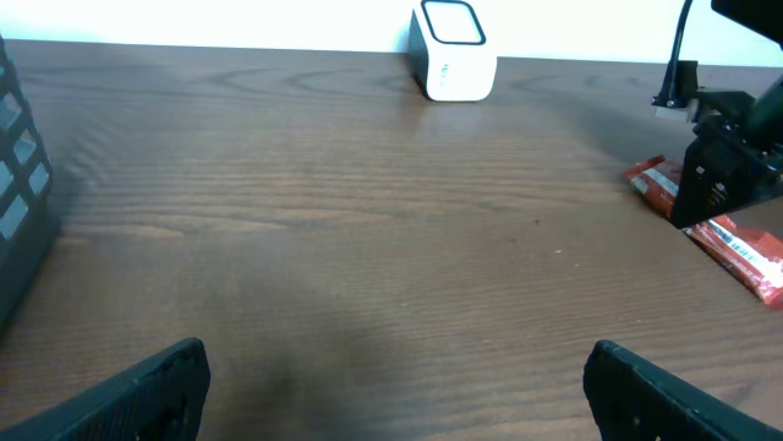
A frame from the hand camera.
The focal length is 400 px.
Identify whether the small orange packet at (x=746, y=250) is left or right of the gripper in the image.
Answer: Hmm, right.
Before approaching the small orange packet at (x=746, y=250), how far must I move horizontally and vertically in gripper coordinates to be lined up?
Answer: It's 296 mm to the right and 94 mm down in the gripper's frame.
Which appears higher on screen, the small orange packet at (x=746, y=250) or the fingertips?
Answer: The small orange packet at (x=746, y=250) is higher in the picture.
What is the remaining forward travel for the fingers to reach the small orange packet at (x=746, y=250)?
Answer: About 216 mm along the axis.
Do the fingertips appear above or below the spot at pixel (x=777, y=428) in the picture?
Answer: The fingertips appear above the spot at pixel (x=777, y=428) in the picture.
